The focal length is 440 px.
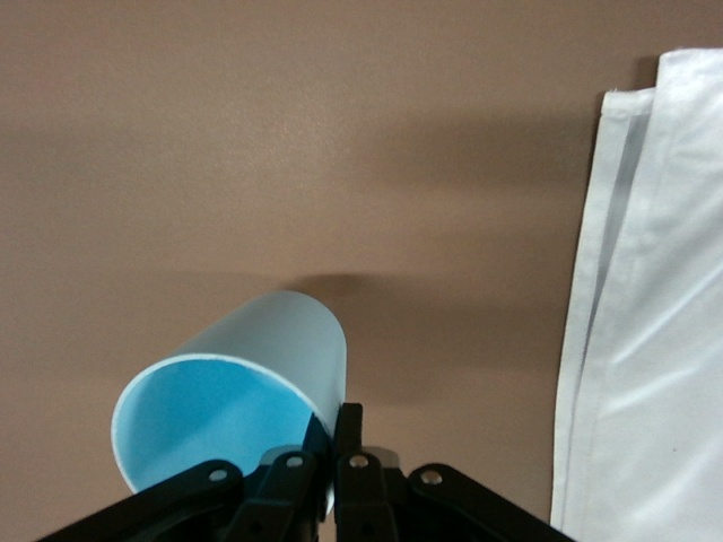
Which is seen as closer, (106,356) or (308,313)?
(308,313)

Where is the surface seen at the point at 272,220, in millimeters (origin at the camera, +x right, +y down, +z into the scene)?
(-48, -29, 230)

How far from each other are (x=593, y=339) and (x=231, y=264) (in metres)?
0.195

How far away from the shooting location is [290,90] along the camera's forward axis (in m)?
0.211

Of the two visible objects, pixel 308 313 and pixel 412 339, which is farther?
pixel 412 339

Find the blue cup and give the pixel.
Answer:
(255, 378)

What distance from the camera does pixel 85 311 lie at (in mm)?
257

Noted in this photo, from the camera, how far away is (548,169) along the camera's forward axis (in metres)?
0.207

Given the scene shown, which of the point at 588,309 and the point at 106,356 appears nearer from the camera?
the point at 588,309

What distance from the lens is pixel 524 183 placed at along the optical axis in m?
0.210

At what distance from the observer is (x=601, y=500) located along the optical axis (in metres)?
0.250

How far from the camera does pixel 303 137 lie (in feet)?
0.710

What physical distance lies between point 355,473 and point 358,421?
34mm

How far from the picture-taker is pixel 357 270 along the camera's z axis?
231 millimetres

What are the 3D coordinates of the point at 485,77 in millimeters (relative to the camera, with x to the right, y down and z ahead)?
(55, -91, 200)

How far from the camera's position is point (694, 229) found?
0.666 feet

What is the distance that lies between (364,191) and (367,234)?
0.022 metres

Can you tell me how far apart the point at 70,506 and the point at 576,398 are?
0.338m
